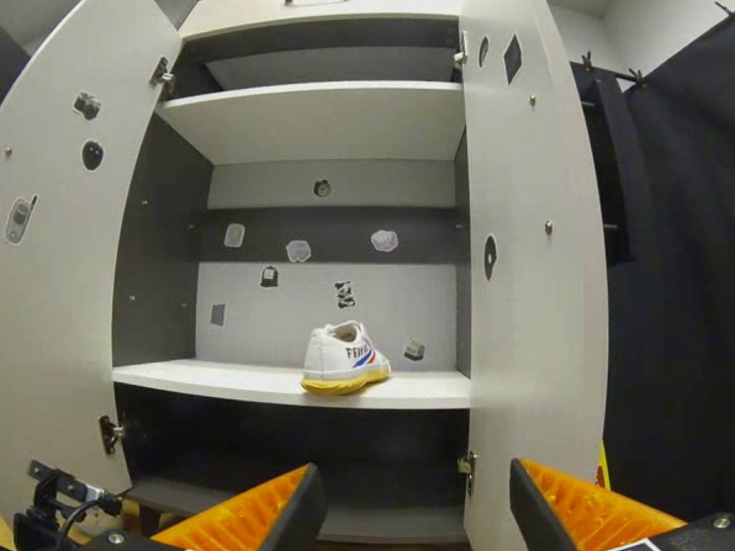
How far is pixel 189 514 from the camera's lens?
0.422 metres

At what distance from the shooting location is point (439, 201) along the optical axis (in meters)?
0.721

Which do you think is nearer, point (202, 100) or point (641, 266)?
point (202, 100)

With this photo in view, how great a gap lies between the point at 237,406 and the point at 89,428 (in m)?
0.346

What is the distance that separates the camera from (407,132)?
2.073ft

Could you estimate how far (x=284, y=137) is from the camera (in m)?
0.660

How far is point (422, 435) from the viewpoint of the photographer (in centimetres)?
68.1

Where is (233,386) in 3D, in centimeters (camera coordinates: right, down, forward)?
(-16.9, 15.5, 45.6)

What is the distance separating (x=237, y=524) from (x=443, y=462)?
684mm

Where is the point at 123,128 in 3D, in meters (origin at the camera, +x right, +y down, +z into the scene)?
(-0.351, -0.233, 0.446)

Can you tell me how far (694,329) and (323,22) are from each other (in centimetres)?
106.4

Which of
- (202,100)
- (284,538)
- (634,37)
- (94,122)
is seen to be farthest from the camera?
(634,37)

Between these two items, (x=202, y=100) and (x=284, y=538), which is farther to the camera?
(x=202, y=100)

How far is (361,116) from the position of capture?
0.580m

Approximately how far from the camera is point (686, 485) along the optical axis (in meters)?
0.579

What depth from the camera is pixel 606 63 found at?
1407 millimetres

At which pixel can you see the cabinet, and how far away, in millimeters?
(543, 265), 216 millimeters

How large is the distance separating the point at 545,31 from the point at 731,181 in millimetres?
823
